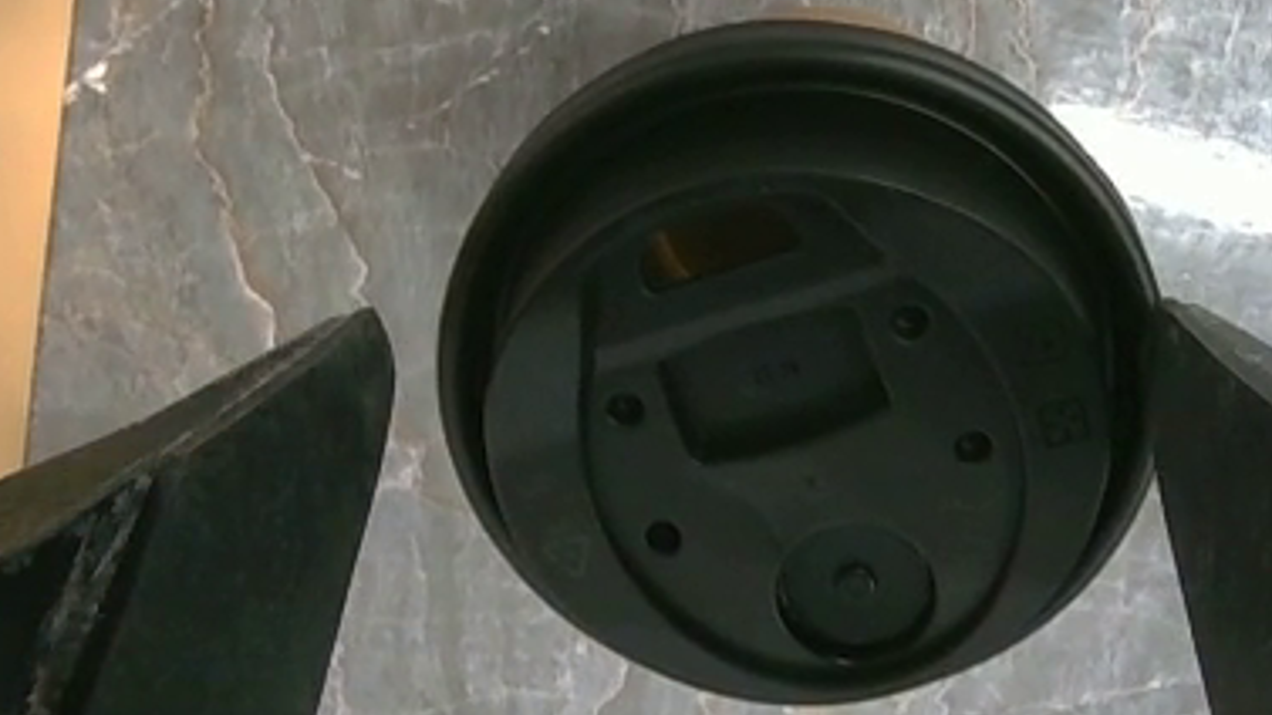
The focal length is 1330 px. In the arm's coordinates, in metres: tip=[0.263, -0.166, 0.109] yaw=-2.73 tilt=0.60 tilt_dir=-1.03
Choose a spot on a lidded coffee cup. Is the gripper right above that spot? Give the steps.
Lidded coffee cup: at (794, 406)
Going straight down, the gripper lands at: (763, 338)
Offset right in the image: about 0.003 m
Offset up in the image: about -0.007 m
Image right, in the arm's axes = (cos(yaw), sin(yaw)) = (cos(-2.73), sin(-2.73)) = (-0.916, -0.400)
Image up, in the arm's axes = (-sin(yaw), cos(yaw)) = (0.400, -0.916)
Move = offset right * image right + offset up * image up = 0.003 * (-0.916, -0.400) + (-0.007) * (0.400, -0.916) = (-0.006, 0.005) m
New position = tip + move = (0.263, -0.166) + (-0.006, 0.005) = (0.257, -0.161) m
Distance to move = sqrt((-0.006)^2 + 0.005^2) = 0.008 m
Lined up (within 0.02 m)? 0.008 < 0.02, so yes
